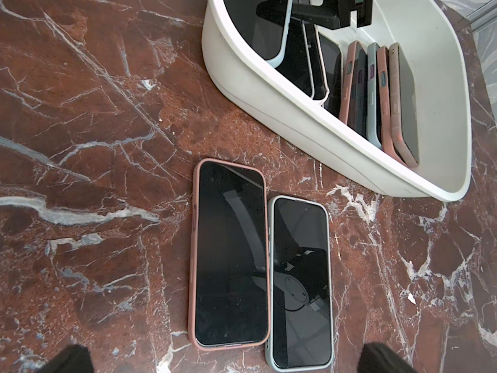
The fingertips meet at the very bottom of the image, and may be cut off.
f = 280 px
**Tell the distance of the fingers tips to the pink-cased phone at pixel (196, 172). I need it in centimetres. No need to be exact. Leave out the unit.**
17

